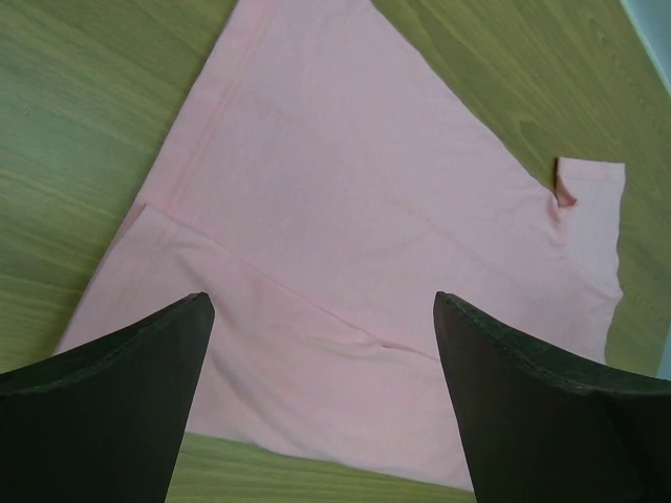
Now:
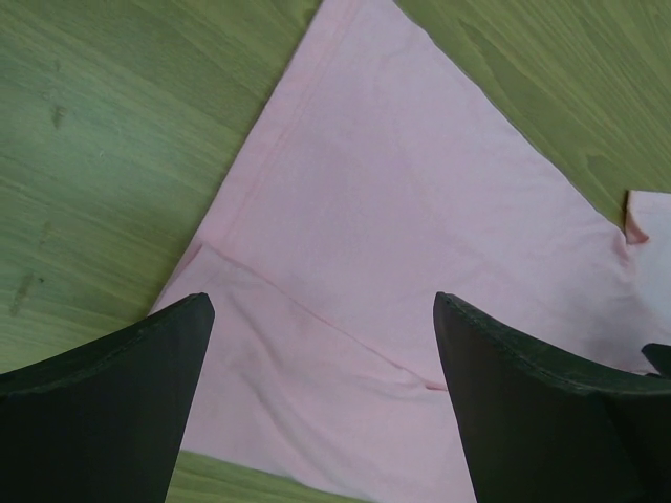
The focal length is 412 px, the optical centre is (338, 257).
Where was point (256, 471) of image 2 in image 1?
[216, 439]
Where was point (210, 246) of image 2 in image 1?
[154, 207]
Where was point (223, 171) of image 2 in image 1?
[164, 128]
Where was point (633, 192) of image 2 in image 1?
[562, 159]
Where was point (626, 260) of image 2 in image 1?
[558, 222]
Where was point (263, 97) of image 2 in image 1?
[203, 53]
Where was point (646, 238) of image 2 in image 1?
[574, 201]
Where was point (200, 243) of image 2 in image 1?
[143, 204]
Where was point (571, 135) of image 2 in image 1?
[505, 102]
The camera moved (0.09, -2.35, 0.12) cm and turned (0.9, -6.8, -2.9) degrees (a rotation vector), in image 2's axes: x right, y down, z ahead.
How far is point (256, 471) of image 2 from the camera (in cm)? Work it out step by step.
Match in image 1: (216, 439)
Lens distortion: small
Corrected for the turn = (216, 439) rotated by (-0.9, 6.8, 2.9) degrees = (258, 436)
Disparity in y = 436 - 471 = -35 px
Pixels from centre = 436 - 257 = 179 px
Depth = (focal length * move down - pixels from centre * move ahead) / disparity = (412 * (-2.35) - 179 * 0.12) / (-35) = (-968.2 - 21.48) / (-35) = -989.68 / (-35) = 28.3 cm
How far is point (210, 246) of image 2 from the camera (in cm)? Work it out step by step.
Match in image 1: (154, 207)
Lens distortion: small
Corrected for the turn = (154, 207) rotated by (-0.9, 6.8, 2.9) degrees = (213, 208)
Disparity in y = 208 - 246 = -38 px
Pixels from centre = 208 - 257 = -49 px
Depth = (focal length * move down - pixels from centre * move ahead) / disparity = (412 * (-2.35) - (-49) * 0.12) / (-38) = (-968.2 - (-5.88)) / (-38) = -962.32 / (-38) = 25.3 cm
